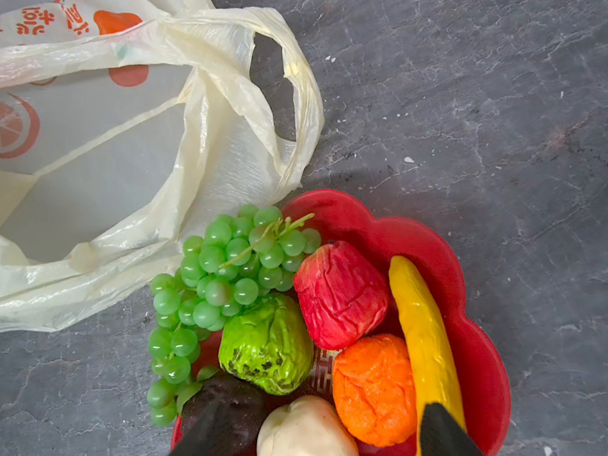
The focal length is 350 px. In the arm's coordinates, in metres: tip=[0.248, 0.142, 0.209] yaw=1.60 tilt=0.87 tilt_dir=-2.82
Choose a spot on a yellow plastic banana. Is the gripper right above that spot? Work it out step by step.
Yellow plastic banana: at (432, 359)
Where the gripper would land: (396, 380)
Error right in the picture ≈ 0.023 m
Error up in the picture ≈ 0.012 m
Picture right, in the arm's axes = (cos(yaw), sin(yaw)) = (cos(1.60), sin(1.60)) = (-0.029, 1.000)
Picture up, in the arm's axes = (-sin(yaw), cos(yaw)) = (-1.000, -0.029)
Move = error right × picture right + error up × picture up = 0.023 × (-0.029, 1.000) + 0.012 × (-1.000, -0.029) = (-0.013, 0.023) m
Target = tip + move = (0.248, 0.142) + (-0.013, 0.023) = (0.235, 0.165) m
Distance to move = √((-0.013)² + 0.023²) = 0.026 m
Lined up (within 0.02 m)? 0.026 ≥ 0.02, so no
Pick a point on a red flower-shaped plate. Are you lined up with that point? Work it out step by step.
Red flower-shaped plate: at (342, 220)
Where the gripper would land: (396, 380)
Error right in the picture ≈ -0.039 m
Error up in the picture ≈ 0.112 m
Picture right, in the arm's axes = (cos(yaw), sin(yaw)) = (cos(1.60), sin(1.60)) = (-0.029, 1.000)
Picture up, in the arm's axes = (-sin(yaw), cos(yaw)) = (-1.000, -0.029)
Move = error right × picture right + error up × picture up = -0.039 × (-0.029, 1.000) + 0.112 × (-1.000, -0.029) = (-0.111, -0.042) m
Target = tip + move = (0.248, 0.142) + (-0.111, -0.042) = (0.137, 0.100) m
Distance to move = √((-0.111)² + (-0.042)²) = 0.119 m
Lined up (within 0.02 m)? 0.119 ≥ 0.02, so no
